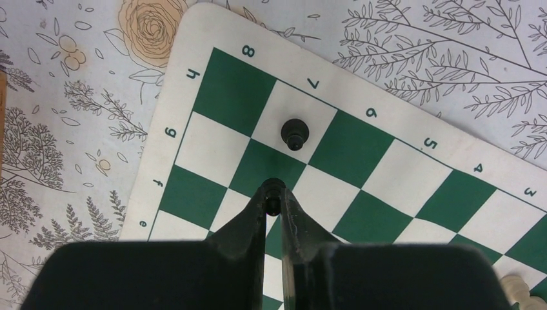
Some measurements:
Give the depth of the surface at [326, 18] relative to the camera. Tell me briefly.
About 138 millimetres.
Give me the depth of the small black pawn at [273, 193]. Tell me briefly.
Approximately 135 millimetres.
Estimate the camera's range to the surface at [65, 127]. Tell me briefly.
Estimated at 170 millimetres.
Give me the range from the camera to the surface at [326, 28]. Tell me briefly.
About 140 millimetres.
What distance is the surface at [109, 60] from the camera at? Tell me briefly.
152 millimetres or so.
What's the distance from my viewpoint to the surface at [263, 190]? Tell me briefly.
Roughly 137 millimetres.
